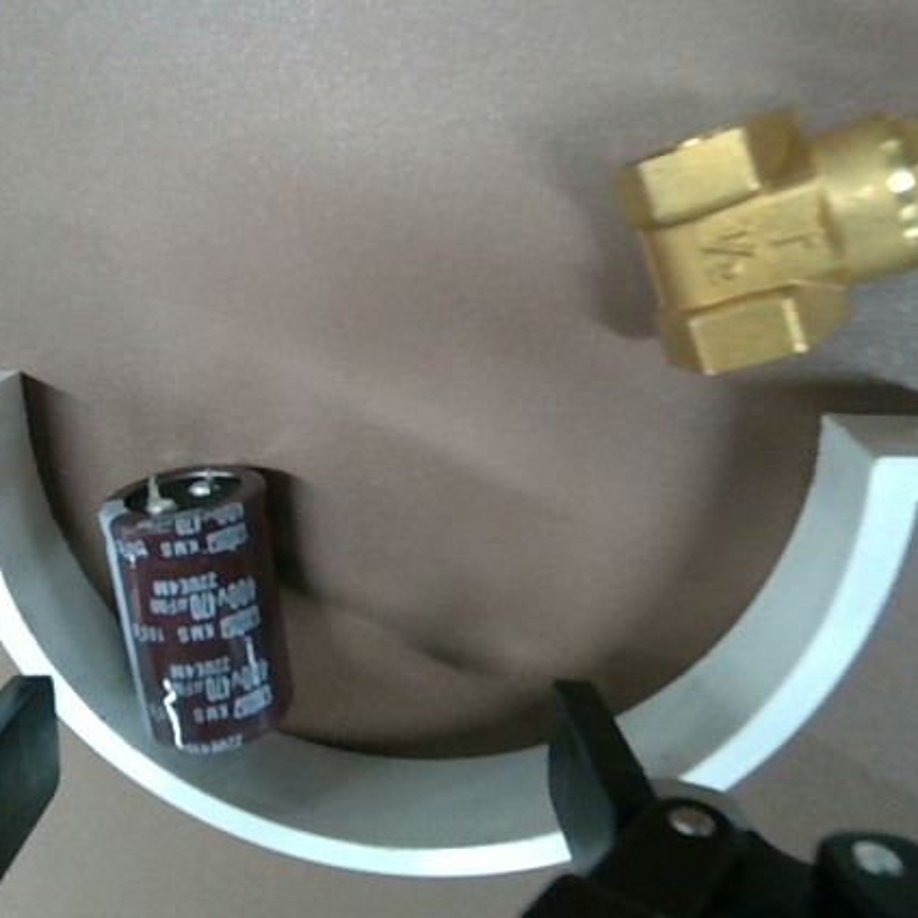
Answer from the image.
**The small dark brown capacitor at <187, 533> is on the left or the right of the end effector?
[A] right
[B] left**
[B] left

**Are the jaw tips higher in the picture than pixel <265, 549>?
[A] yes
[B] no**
[B] no

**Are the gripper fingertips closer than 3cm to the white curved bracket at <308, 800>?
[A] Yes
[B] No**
[A] Yes

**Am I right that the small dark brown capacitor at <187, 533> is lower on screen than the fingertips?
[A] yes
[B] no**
[B] no

